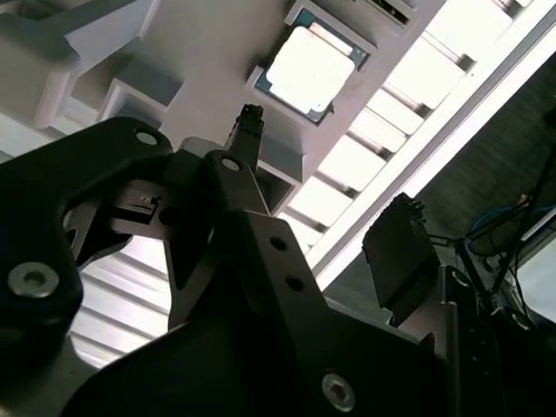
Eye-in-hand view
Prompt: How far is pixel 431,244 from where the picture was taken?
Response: 13.1 centimetres from the camera.

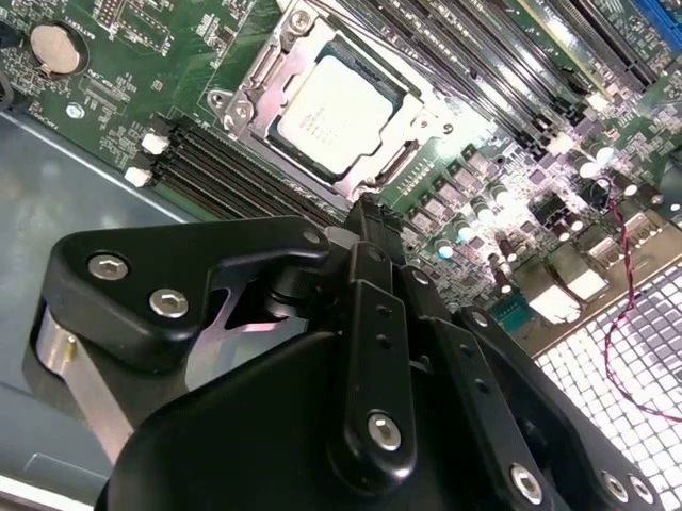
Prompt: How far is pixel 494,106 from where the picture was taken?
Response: 19.3 centimetres from the camera.

